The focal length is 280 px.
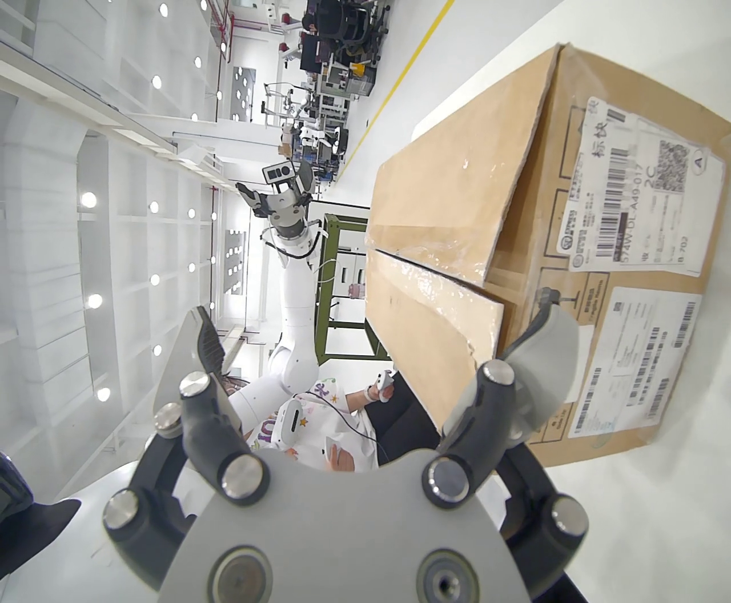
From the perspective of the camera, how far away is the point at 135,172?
5046 millimetres

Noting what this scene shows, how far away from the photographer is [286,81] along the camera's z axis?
5.587 m

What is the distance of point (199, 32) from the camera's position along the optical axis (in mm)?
5434

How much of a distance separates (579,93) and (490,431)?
15.9 centimetres

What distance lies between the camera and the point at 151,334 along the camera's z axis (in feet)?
18.132

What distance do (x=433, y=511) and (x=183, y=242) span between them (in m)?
7.781

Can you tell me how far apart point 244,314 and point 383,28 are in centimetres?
662.0

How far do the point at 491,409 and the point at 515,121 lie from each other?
0.144 metres

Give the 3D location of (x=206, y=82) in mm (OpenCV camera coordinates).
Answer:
(-3470, -4854, 5975)

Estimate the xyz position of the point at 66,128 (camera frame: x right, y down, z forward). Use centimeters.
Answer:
(-441.1, -250.1, 371.2)

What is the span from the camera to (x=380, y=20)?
3346 mm

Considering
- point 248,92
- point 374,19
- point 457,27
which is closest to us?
point 457,27

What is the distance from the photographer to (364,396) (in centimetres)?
98.0

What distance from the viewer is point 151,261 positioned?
551.6 cm

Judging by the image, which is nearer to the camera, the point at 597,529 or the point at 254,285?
the point at 597,529

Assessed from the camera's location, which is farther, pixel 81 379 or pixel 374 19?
pixel 81 379

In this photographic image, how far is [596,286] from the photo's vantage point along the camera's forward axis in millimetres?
147

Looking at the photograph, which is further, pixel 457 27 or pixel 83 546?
pixel 457 27

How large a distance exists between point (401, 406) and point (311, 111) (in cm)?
597.3

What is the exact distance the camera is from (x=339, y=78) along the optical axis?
12.799 feet

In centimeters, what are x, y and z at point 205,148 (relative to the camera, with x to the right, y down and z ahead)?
(-320.1, -305.4, 562.4)

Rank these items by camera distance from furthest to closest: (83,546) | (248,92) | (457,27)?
(248,92)
(457,27)
(83,546)

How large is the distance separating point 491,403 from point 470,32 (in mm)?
2434
